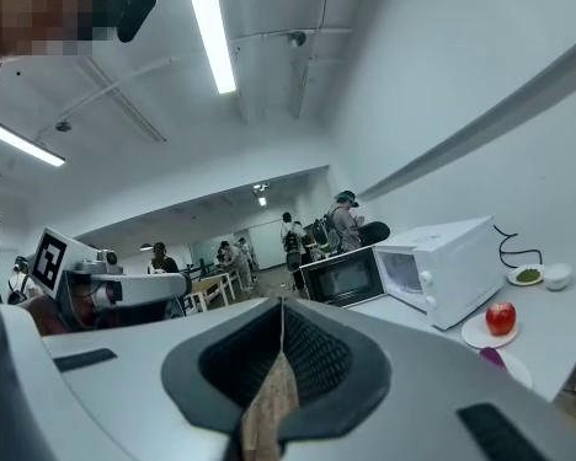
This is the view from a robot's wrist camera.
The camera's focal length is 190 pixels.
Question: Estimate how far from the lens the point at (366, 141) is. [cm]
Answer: Approx. 206 centimeters

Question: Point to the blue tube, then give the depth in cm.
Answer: No blue tube in view

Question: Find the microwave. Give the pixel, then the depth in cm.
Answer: (449, 262), 41 centimeters

